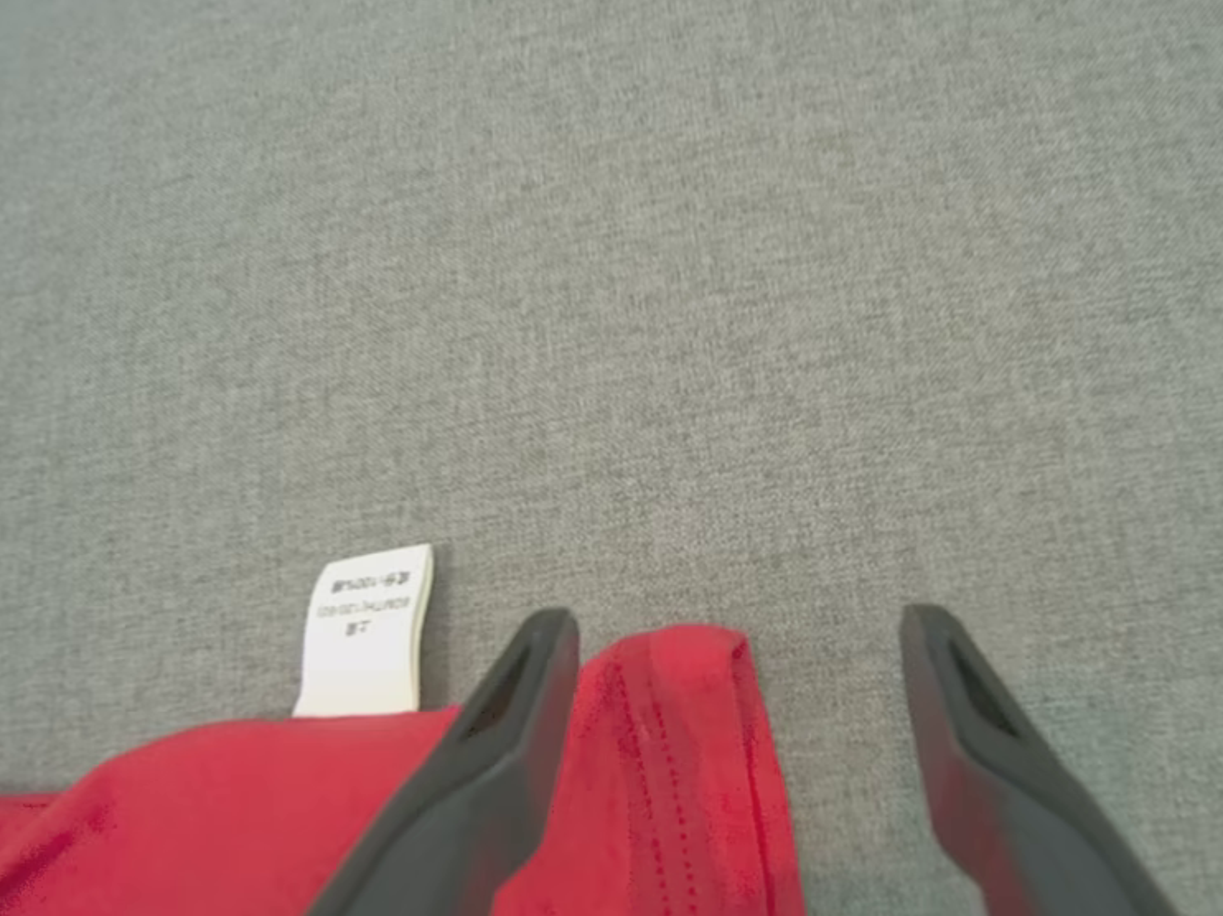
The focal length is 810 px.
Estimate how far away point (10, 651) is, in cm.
17.0
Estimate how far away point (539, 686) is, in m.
0.092
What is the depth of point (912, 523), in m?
0.145
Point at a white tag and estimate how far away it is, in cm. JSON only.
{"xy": [365, 621], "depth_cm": 14.9}
